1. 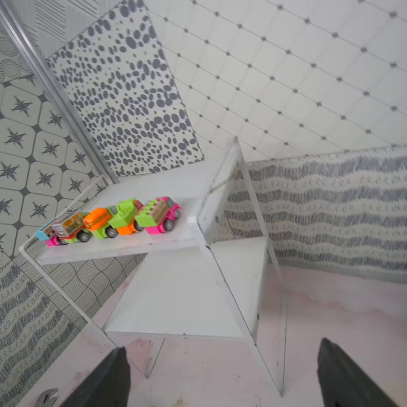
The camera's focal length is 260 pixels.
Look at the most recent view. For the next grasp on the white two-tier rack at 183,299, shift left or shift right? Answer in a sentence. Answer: I'm going with left.
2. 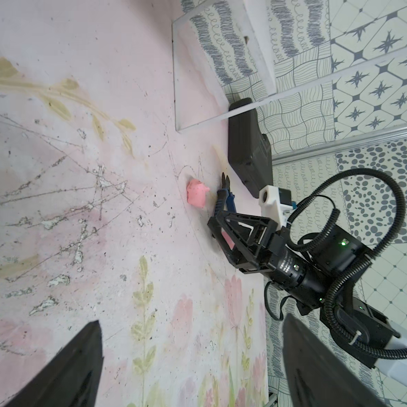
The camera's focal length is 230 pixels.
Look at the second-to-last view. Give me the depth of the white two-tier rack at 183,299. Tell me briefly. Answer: Approximately 45.1 centimeters.
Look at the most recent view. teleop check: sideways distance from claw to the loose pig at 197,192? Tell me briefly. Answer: 0.6 centimeters right, more or less.
